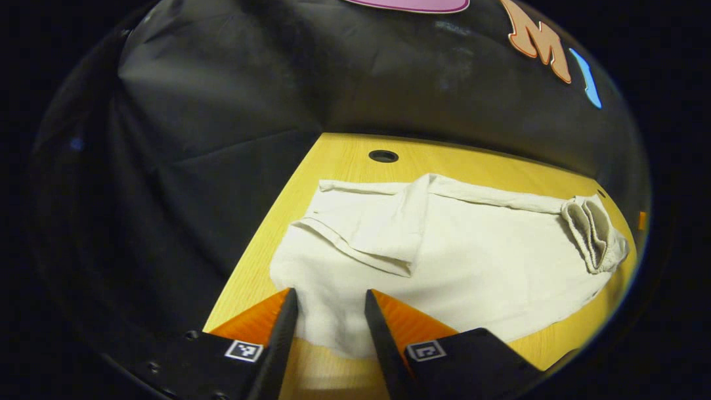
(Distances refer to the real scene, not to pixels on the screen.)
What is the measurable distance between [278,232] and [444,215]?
208mm

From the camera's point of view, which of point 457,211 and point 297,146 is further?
point 297,146

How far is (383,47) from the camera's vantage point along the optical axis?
11.80 inches

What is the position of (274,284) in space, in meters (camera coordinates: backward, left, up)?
(-0.161, 0.070, -0.085)

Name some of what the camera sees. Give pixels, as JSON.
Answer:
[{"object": "gathered waistband", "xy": [594, 233]}, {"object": "yellow wooden table", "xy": [335, 384]}]

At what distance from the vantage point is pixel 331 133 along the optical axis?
48.0 centimetres

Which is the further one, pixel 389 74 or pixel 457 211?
pixel 389 74

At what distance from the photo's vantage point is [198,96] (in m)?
0.28

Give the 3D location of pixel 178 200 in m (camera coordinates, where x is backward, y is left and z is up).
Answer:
(-0.374, 0.424, 0.003)

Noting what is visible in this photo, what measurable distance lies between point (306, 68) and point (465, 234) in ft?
1.39

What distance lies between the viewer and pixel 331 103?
1.351 feet

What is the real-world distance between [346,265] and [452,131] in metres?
0.45

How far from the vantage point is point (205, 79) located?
0.27 m

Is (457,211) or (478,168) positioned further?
(478,168)

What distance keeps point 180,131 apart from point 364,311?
1.593 ft

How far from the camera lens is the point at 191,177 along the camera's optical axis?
1.255 feet

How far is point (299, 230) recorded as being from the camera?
217 millimetres

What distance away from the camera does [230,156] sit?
1.329ft
